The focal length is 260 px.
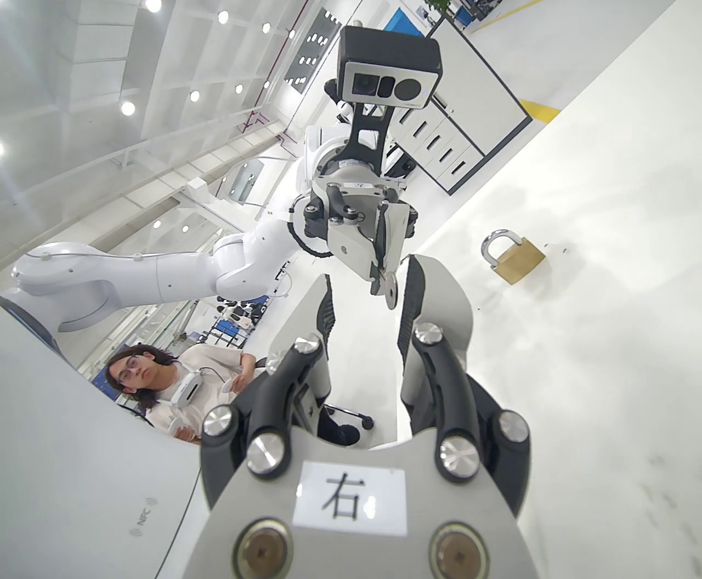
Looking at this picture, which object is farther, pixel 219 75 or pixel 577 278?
pixel 219 75

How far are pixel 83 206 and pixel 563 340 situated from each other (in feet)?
16.188

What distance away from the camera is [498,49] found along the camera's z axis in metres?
3.082

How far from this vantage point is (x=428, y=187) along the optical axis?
2.704 metres

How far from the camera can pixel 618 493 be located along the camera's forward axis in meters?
0.131

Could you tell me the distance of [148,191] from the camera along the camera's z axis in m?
3.771

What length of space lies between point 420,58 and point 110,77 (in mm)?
4306

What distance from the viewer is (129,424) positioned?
1.075ft

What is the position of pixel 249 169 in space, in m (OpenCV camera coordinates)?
(-1.977, -2.086, 4.989)

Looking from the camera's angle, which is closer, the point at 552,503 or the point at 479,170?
the point at 552,503

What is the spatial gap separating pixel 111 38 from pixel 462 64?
354.4 cm

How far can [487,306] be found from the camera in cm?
30.1

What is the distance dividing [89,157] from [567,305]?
471.4 centimetres

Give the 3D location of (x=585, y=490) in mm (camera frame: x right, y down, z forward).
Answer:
(147, 134, 146)

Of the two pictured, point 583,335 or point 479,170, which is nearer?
point 583,335

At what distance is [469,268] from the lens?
36.5 cm

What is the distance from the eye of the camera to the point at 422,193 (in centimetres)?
275.7

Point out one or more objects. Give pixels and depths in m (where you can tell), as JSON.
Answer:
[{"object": "small silver key", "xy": [390, 285]}, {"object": "brass padlock", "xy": [514, 261], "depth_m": 0.271}]
